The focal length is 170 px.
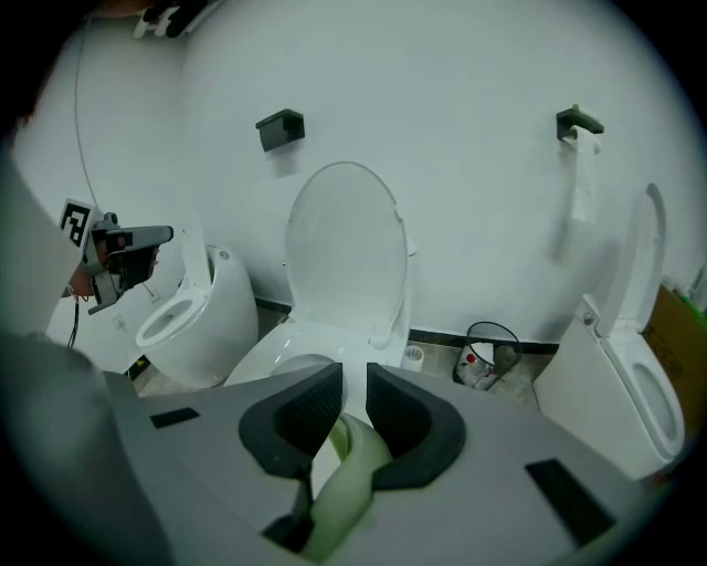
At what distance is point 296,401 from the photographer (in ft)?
0.21

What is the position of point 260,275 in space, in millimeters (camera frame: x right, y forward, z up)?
(-656, 1062, 45)

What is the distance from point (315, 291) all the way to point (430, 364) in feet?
2.13

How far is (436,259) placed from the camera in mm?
624

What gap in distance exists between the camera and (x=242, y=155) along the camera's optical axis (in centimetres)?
65.1

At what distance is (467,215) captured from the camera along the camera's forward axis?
0.50 meters

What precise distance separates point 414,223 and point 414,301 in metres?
0.35

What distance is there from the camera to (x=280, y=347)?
1.333 ft

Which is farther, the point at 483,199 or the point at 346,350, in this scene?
the point at 483,199

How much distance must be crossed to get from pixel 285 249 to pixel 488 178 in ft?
2.30

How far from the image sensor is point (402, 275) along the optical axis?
38.0cm

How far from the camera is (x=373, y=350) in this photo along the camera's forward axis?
35.8 cm

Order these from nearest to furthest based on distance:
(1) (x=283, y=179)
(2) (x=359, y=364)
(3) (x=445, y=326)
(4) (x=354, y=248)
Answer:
1. (2) (x=359, y=364)
2. (4) (x=354, y=248)
3. (1) (x=283, y=179)
4. (3) (x=445, y=326)

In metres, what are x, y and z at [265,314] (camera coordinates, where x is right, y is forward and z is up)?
(-0.668, 1.147, -0.239)

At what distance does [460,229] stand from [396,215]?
0.35 metres

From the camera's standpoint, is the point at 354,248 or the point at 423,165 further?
the point at 423,165

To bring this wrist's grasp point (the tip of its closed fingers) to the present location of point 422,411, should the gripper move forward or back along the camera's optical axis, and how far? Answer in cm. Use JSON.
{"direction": "back", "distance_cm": 4.9}

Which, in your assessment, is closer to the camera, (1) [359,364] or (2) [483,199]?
(1) [359,364]

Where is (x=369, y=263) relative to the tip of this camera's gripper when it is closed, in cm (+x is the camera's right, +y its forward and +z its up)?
(4.1, 29.9, 9.9)

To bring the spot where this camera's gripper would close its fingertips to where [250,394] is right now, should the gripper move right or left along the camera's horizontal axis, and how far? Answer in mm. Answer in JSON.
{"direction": "left", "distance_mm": 41}

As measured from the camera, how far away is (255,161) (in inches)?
25.74

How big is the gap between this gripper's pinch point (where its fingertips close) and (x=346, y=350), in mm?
317

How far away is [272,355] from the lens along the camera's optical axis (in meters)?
0.39

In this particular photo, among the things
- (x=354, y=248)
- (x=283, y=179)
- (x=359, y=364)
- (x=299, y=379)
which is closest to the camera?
(x=299, y=379)

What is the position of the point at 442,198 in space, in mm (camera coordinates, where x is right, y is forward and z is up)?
(303, 509, 292)

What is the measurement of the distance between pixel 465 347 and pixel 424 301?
0.27 metres

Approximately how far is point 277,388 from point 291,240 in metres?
0.45
